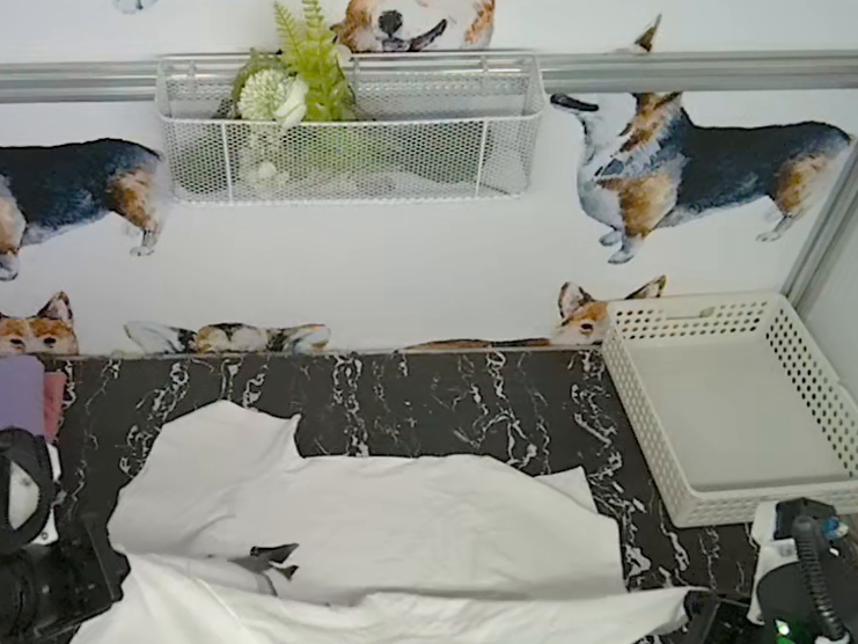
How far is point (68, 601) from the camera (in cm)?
59.1
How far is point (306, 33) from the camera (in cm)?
80.9
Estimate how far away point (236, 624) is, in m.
0.75
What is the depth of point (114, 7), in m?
0.90
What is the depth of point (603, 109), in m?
1.01
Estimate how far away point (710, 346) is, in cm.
123.3
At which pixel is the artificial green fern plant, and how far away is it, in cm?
(301, 80), 83.4 cm
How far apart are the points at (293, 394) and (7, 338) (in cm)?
43.1
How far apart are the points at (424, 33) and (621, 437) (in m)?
0.56
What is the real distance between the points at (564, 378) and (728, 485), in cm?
29.4
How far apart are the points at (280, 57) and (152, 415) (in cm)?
52.9
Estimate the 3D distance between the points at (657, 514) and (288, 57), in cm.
68.4
